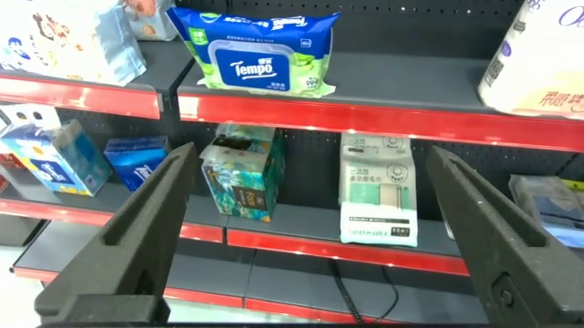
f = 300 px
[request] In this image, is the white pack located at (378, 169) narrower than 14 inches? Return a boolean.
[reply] true
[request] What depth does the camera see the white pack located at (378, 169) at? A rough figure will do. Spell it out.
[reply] twenty-seven inches
